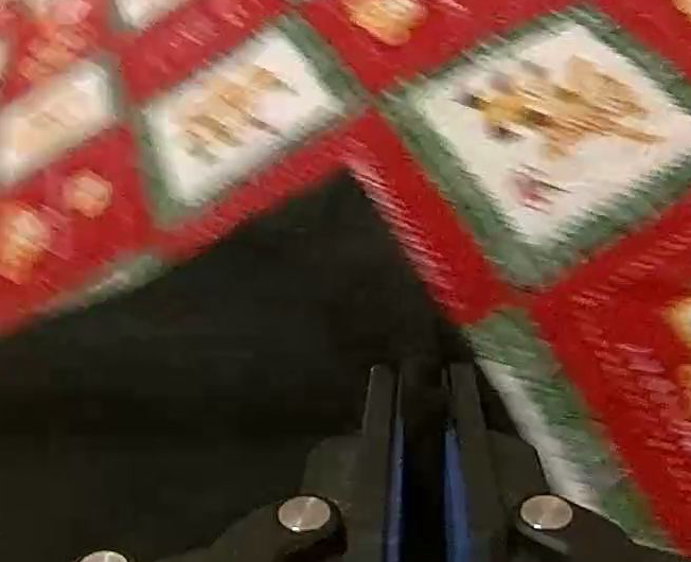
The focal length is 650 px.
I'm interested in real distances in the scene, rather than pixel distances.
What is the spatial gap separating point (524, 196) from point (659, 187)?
44 millimetres

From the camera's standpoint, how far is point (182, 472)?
17.6 centimetres

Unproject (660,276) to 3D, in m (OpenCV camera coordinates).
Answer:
(0.088, 0.000, 0.169)

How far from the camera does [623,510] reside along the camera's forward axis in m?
0.138

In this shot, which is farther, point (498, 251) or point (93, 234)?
point (93, 234)

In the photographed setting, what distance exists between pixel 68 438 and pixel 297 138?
0.139m

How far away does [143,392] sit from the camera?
0.620ft

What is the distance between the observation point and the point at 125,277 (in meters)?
0.238

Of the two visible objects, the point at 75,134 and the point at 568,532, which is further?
the point at 75,134

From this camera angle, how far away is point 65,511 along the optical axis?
7.20 inches

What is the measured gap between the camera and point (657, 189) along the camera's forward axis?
18.4cm

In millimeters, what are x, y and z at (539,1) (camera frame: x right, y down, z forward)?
(80, -116, 245)

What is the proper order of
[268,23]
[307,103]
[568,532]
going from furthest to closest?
[268,23], [307,103], [568,532]

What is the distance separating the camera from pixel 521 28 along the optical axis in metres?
0.239

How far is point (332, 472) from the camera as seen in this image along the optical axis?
9.6cm

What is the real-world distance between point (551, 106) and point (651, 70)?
41mm

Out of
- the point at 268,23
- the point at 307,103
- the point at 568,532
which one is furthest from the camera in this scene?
the point at 268,23

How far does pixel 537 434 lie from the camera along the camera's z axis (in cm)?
15.8

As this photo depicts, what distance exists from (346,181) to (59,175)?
0.532 feet

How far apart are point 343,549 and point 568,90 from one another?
18.7 cm

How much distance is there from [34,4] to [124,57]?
215mm

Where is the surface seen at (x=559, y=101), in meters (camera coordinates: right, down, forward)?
(0.074, -0.062, 0.213)

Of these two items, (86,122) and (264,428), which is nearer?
(264,428)
